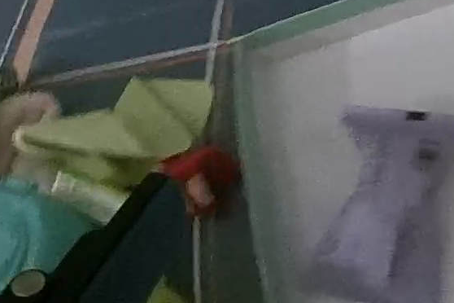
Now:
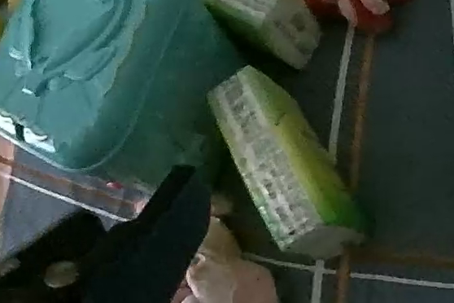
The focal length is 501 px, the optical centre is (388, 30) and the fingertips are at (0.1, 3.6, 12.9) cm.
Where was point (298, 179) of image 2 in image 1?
out of view
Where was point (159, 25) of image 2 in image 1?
[50, 251]
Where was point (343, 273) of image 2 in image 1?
out of view
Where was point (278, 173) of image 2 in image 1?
out of view
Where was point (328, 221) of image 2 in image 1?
out of view
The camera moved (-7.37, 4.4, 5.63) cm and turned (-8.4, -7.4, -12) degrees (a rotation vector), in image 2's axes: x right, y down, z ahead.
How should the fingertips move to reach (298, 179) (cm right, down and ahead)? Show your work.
Match in image 1: out of view, so can't triangulate
Estimated depth ≈ 14.7 cm
Right of the camera ≈ -2.8 cm
Down from the camera ≈ 4.6 cm
Offset = (right, down, depth) − fingertips = (-2.8, 4.6, 14.7) − (0.1, 3.6, 12.9) = (-2.9, 1.0, 1.8) cm
Between the fingers? maybe
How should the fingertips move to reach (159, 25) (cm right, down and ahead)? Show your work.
Match in image 1: (50, 251)
Lens distortion: too large to triangulate
Estimated depth ≈ 14.8 cm
Right of the camera ≈ -7.3 cm
Down from the camera ≈ -0.2 cm
Offset = (right, down, depth) − fingertips = (-7.3, -0.2, 14.8) − (0.1, 3.6, 12.9) = (-7.4, -3.8, 1.9) cm
Between the fingers? no
